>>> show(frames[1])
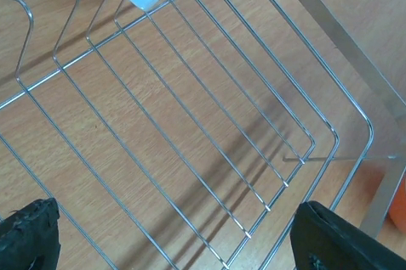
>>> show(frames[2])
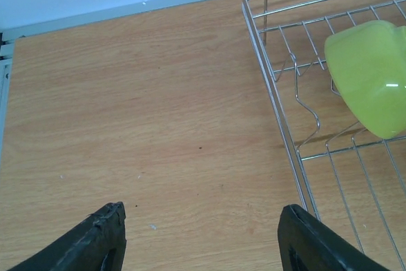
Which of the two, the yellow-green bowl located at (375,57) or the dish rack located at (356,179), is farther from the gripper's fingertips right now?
the dish rack
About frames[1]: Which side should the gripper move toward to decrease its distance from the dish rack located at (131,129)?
left
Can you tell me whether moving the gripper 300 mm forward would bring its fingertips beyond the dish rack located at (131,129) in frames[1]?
yes
